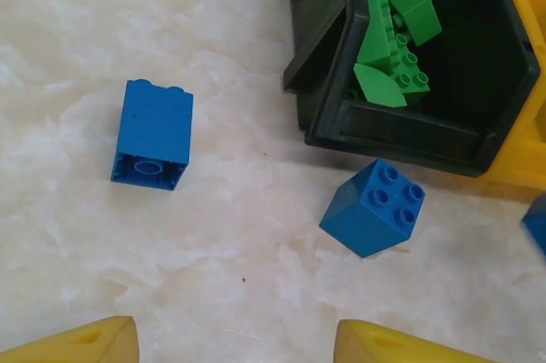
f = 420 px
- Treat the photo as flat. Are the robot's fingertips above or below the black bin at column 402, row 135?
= below
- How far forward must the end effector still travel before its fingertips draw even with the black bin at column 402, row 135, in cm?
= 15.4
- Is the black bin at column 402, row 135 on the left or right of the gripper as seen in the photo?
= right
